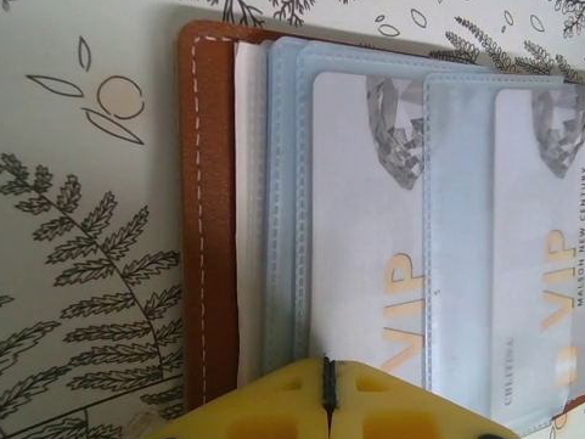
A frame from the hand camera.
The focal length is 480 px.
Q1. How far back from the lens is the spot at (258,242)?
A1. 3.5 inches

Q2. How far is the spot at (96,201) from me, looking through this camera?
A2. 3.2 inches

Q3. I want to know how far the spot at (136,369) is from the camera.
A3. 3.4 inches

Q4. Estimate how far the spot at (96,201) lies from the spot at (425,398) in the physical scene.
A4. 2.4 inches

